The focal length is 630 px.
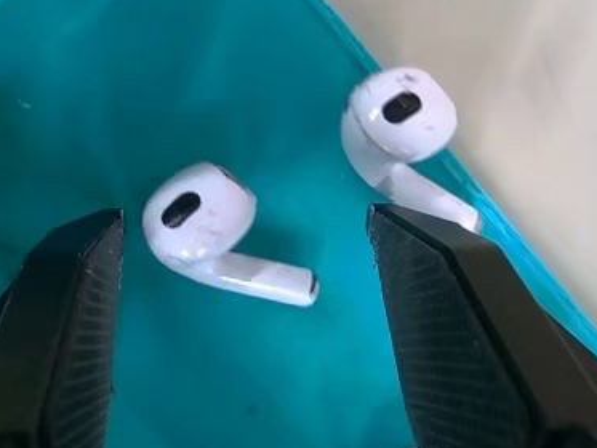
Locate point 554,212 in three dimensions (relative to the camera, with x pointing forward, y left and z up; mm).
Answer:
(143, -54, 3)

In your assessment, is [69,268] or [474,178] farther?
[474,178]

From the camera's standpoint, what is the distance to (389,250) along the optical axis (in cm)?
10.5

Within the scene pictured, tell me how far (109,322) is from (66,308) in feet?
0.08

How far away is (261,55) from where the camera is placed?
119 millimetres

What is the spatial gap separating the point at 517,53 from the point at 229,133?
6.5 centimetres

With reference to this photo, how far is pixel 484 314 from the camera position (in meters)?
0.07

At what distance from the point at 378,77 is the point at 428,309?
0.05m

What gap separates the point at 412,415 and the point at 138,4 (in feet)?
0.28

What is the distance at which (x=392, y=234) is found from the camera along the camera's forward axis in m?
0.10

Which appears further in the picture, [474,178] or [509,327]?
[474,178]

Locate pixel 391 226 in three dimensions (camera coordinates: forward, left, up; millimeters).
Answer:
(102, -14, 0)

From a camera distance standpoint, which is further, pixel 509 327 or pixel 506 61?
pixel 506 61

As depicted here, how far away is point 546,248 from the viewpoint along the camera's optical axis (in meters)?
0.14

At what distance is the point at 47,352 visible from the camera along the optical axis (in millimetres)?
63

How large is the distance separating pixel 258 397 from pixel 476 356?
0.06m

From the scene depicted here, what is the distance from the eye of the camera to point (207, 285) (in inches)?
4.76

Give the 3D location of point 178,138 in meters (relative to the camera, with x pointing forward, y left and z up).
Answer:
(0.117, 0.023, 0.016)

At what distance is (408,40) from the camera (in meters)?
0.13

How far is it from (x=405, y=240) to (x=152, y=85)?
55mm

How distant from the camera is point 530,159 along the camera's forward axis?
140mm
